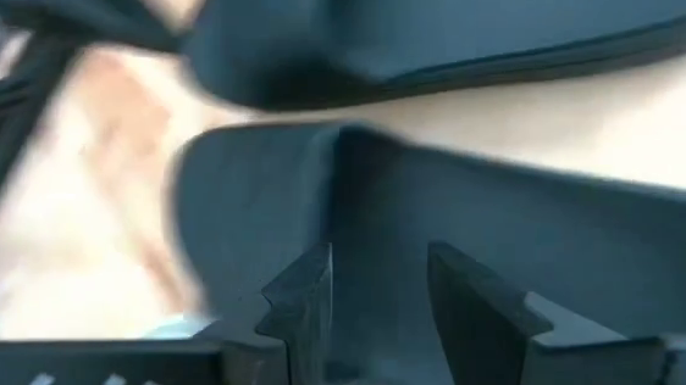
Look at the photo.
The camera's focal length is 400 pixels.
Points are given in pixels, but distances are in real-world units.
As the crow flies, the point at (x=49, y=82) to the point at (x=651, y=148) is 51.1 centimeters.
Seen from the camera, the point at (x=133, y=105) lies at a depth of 35.8 centimeters.
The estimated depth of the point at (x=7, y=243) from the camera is 43.2 centimeters.
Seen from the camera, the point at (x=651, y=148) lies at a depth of 13.4 centimeters.
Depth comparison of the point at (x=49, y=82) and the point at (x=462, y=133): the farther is the point at (x=49, y=82).
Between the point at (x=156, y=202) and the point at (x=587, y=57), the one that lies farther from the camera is the point at (x=156, y=202).
